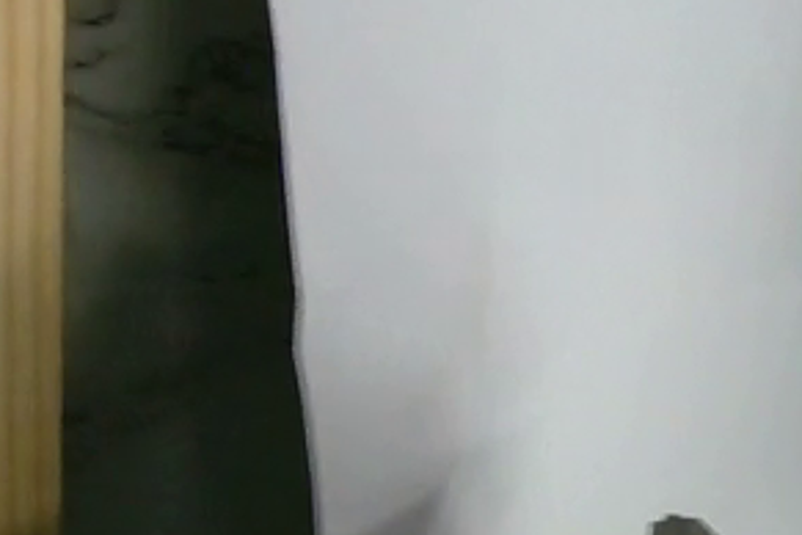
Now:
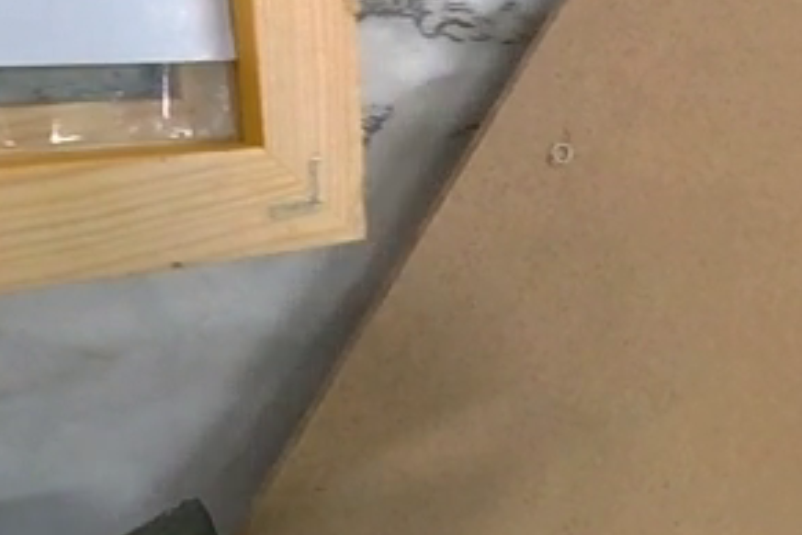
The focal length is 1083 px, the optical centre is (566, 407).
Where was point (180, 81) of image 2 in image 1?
out of view
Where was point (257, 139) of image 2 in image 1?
out of view
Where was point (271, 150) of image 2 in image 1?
out of view
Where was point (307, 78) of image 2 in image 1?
out of view
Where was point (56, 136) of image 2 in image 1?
out of view
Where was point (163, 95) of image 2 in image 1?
out of view
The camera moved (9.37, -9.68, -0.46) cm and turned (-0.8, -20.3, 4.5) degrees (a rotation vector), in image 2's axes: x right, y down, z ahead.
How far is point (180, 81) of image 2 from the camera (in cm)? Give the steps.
In image 1: out of view, so can't triangulate
Depth by eye ≈ 14.2 cm
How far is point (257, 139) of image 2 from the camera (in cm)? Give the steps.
In image 1: out of view, so can't triangulate
Depth by eye ≈ 14.2 cm
